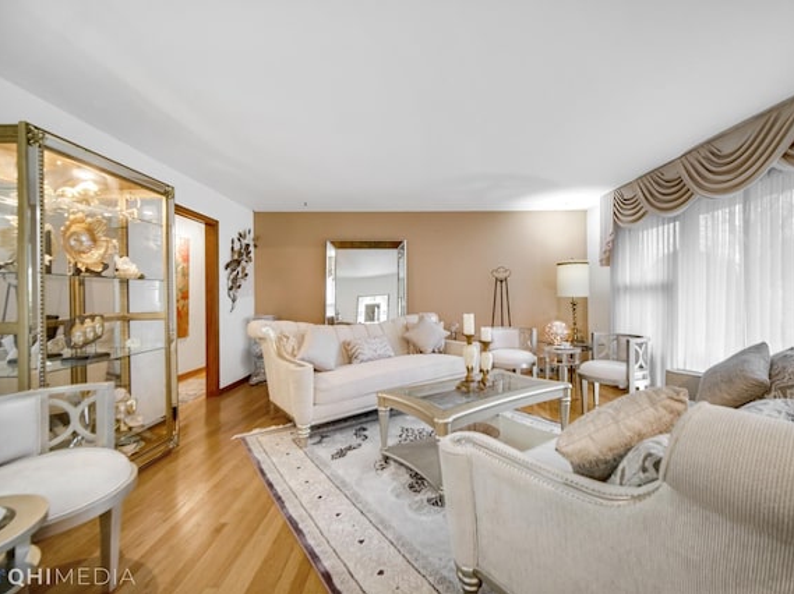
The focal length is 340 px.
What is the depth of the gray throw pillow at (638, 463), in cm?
80.9
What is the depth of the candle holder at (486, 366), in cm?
253.7
